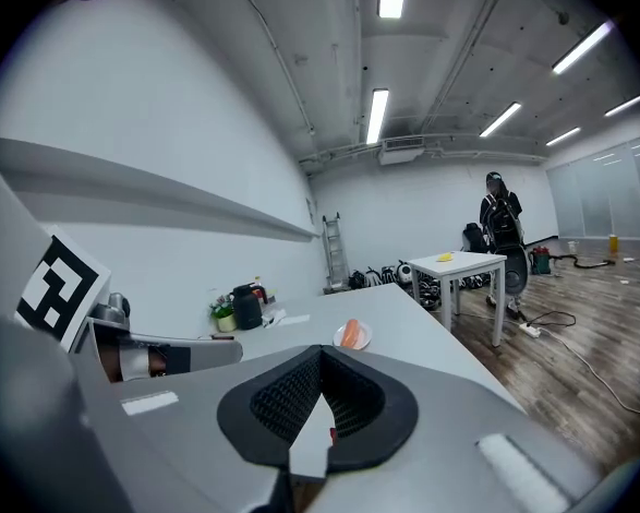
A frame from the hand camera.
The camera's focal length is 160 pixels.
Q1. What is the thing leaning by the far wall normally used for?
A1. Climbing to reach high places

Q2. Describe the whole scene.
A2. A gripper with dark, textured fingers is held over a long white table in a large white room with a wood-look floor. The table holds a plate with an orange-pink item on it, a dark container and a green plant-like item. Further back are a smaller white table, a person in dark clothes, a ladder and a cluster of dark equipment along the wall.

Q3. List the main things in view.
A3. Gripper, tables, plate, dark container, plant, ladder, person, ceiling lights

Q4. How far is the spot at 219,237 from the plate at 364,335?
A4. The plate at 364,335 lies at a distance from the spot at 219,237 of about 104 centimeters.

